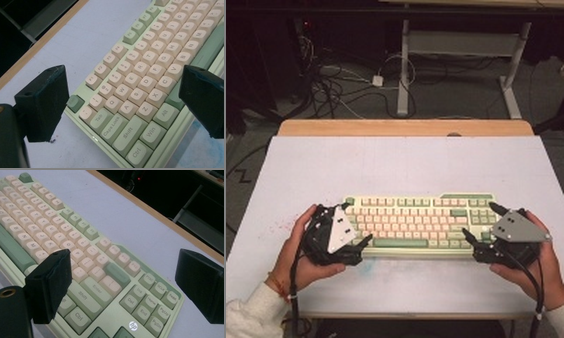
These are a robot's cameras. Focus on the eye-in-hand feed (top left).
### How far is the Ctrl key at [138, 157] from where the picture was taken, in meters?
That's 0.137 meters.

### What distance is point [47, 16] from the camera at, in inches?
60.2 inches.

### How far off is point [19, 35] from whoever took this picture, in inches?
Approximately 56.6 inches.

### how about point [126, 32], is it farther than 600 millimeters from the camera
no

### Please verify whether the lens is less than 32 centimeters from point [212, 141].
yes

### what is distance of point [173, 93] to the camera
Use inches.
The depth is 6.1 inches.

